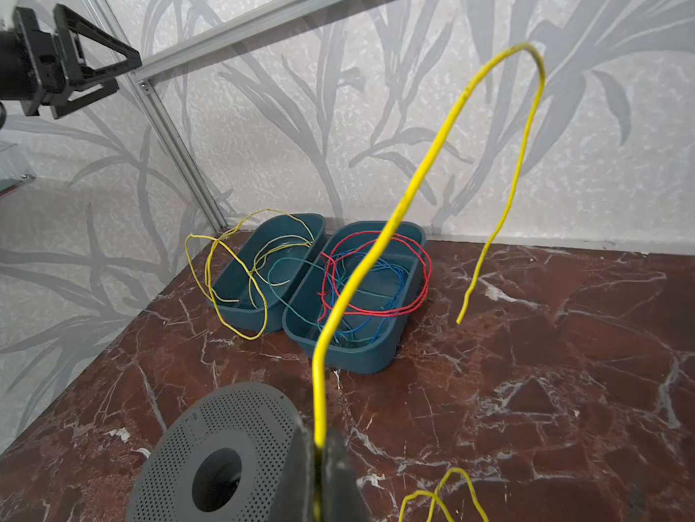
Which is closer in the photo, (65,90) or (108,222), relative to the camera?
(65,90)

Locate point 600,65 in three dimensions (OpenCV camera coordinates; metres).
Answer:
(0.290, -0.213, 0.421)

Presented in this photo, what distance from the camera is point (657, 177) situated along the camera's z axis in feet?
1.544

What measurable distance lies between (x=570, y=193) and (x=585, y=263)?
0.318ft

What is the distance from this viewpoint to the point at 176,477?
1.162 feet

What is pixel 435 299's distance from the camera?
1.723 ft

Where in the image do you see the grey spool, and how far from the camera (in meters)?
(176, 461), 0.367 meters

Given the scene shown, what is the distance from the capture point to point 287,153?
69.4 centimetres

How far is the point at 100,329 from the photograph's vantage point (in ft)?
2.312

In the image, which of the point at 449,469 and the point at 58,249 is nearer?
the point at 449,469

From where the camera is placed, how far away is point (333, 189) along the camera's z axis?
70.4 centimetres

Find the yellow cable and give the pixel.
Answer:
(408, 194)

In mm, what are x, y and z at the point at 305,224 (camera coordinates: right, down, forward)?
(-88, -70, 686)

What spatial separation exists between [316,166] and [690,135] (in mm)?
523

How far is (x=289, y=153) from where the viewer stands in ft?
2.273

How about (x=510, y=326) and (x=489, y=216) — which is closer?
(x=510, y=326)

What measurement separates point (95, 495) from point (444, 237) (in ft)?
2.145

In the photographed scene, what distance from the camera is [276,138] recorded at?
679 millimetres

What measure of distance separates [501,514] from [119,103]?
909mm
